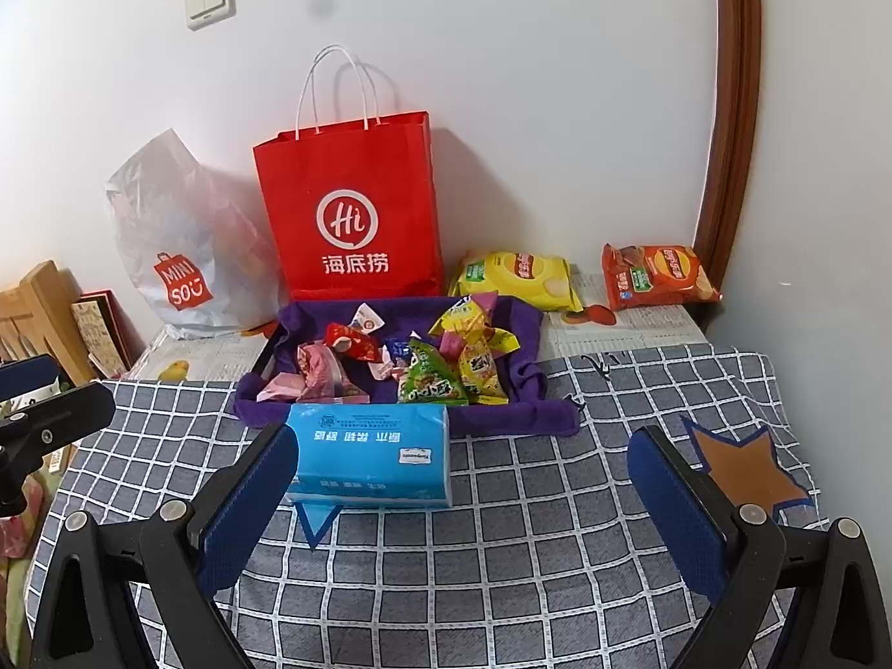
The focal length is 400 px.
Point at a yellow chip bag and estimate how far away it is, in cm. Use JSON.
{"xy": [518, 278], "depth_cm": 57.3}
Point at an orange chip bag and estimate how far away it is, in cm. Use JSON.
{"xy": [657, 274], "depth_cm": 57.3}
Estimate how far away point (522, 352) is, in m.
0.452
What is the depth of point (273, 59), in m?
0.446
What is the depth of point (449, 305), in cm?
54.8
